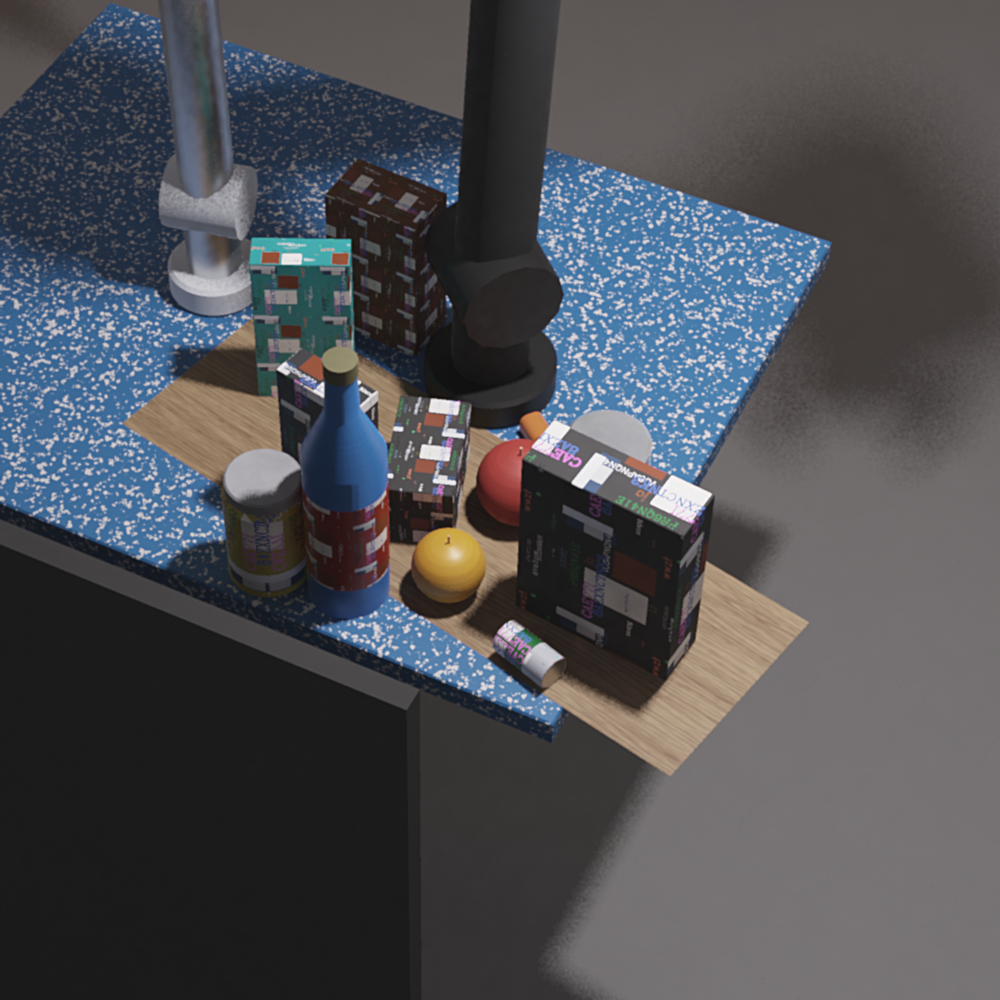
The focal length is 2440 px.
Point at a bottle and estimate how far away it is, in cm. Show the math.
Pixel: (345, 498)
Endpoints: (302, 483), (387, 481)
Apparent span = sqrt((387 - 302)^2 + (483 - 481)^2) = 85 px
Physical span ≈ 7.5 cm
Depth = focal length * physical span / apparent span = 2440 * 7.5 / 85 = 215.3 cm
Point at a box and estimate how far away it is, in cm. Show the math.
Pixel: (299, 301)
Endpoints: (253, 317), (352, 314)
Apparent span = sqrt((352 - 253)^2 + (317 - 314)^2) = 99 px
Physical span ≈ 9.5 cm
Depth = focal length * physical span / apparent span = 2440 * 9.5 / 99 = 234.1 cm
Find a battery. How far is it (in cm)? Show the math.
Pixel: (529, 654)
Endpoints: (499, 630), (559, 677)
Apparent span = sqrt((559 - 499)^2 + (677 - 630)^2) = 76 px
Physical span ≈ 6.8 cm
Depth = focal length * physical span / apparent span = 2440 * 6.8 / 76 = 218.3 cm
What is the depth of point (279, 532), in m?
2.18
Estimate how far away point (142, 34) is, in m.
2.79
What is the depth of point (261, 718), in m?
1.78
